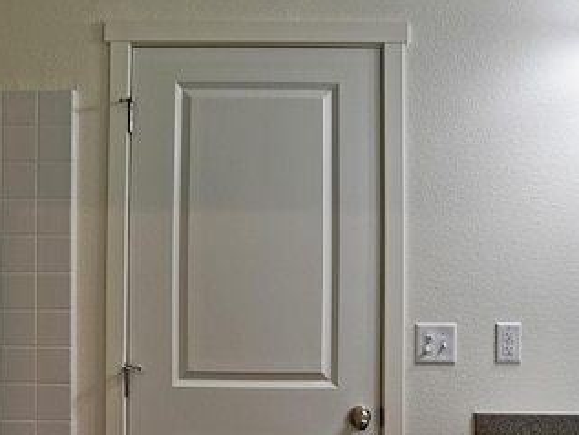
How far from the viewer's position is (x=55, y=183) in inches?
64.9

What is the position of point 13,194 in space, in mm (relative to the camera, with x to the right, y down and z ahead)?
(-773, -63, 1640)

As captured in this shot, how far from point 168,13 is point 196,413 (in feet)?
3.71

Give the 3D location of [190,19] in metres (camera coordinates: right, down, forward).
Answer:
(-0.28, -0.56, 1.73)

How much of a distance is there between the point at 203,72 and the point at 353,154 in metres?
0.48

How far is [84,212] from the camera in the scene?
1.67m

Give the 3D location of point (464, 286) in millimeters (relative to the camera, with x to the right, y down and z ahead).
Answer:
(490, 197, 1728)

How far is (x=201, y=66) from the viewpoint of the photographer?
5.66ft

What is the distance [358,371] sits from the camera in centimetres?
168

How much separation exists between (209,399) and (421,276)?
27.1 inches

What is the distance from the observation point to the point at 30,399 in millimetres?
1590

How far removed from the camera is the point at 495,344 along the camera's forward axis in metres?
1.72

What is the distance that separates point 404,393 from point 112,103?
45.6 inches

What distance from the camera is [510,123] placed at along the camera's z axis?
5.82 feet

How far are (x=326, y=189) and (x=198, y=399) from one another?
0.69 m

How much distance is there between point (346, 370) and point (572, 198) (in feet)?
2.63

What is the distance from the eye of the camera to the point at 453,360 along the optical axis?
170 cm

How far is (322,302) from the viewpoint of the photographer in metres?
1.69
